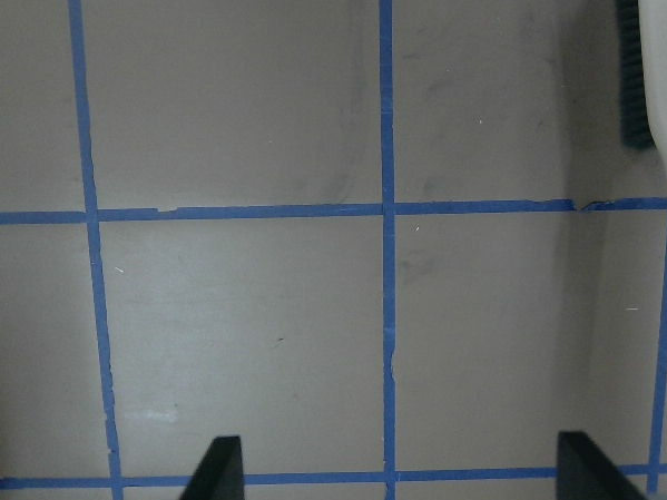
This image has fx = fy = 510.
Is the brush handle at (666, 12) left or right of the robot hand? Right
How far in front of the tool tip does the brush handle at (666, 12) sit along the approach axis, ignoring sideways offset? Approximately 21.3 centimetres
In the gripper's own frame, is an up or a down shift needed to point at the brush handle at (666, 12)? Up
